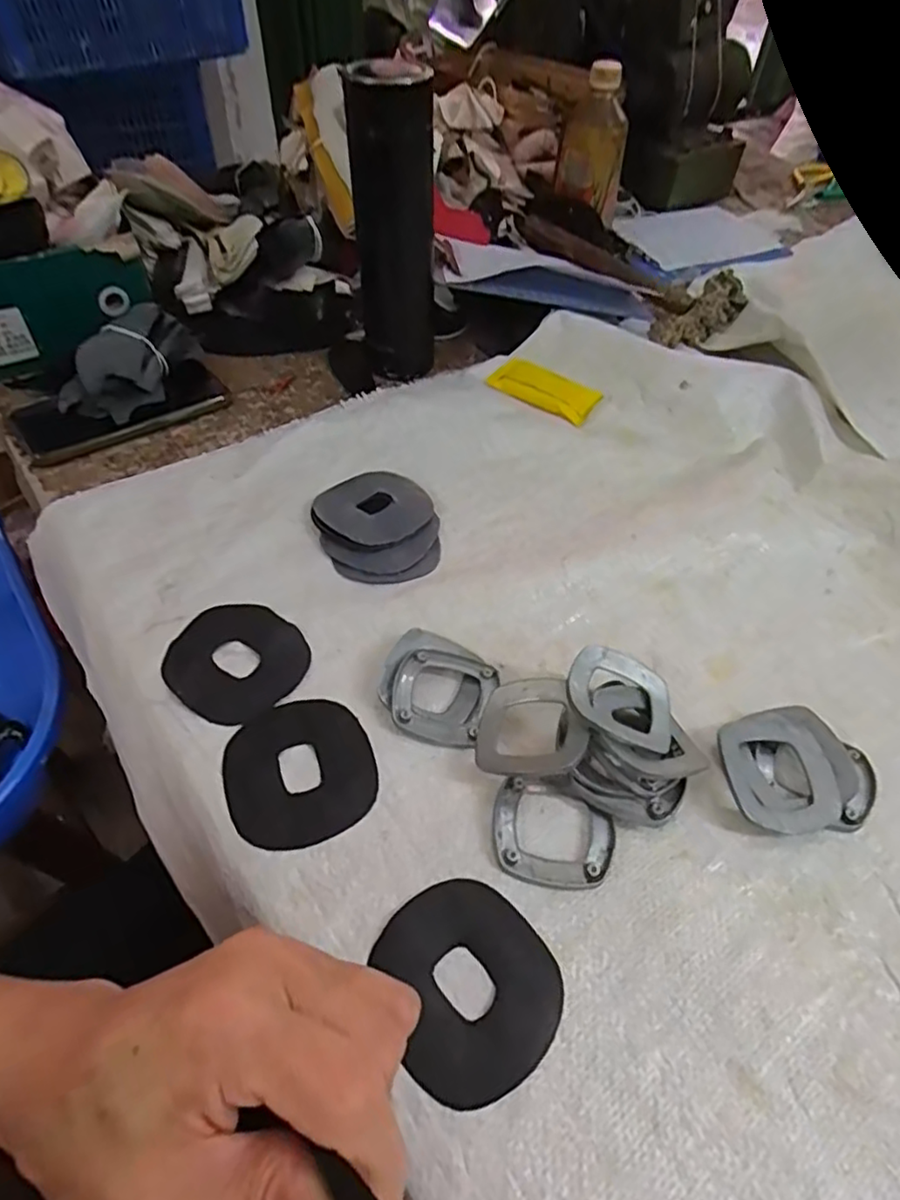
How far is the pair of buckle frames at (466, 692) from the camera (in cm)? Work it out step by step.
Edges: (383, 669), (483, 711)
Real size ≈ 6.4 cm
Size in pixels = √((483 − 383)² + (711 − 669)²) = 108 px
Focal length ≈ 640 px
Distance = focal length × real size ÷ size in pixels = 640 × 6.4 ÷ 108 = 37.9 cm
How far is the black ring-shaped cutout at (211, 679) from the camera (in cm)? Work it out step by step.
Edges: (281, 617), (188, 710)
Real size ≈ 7.9 cm
Size in pixels = √((281 − 188)² + (710 − 617)²) = 132 px
Distance = focal length × real size ÷ size in pixels = 640 × 7.9 ÷ 132 = 38.3 cm
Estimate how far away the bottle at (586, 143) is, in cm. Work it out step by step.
Edges: (613, 59), (587, 205)
Real size ≈ 16.4 cm
Size in pixels = √((613 − 587)² + (205 − 59)²) = 148 px
Distance = focal length × real size ÷ size in pixels = 640 × 16.4 ÷ 148 = 70.9 cm
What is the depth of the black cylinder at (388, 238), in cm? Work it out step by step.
Edges: (388, 59), (388, 378)
Real size ≈ 26.8 cm
Size in pixels = 378 − 59 = 319 px
Distance = focal length × real size ÷ size in pixels = 640 × 26.8 ÷ 319 = 53.8 cm
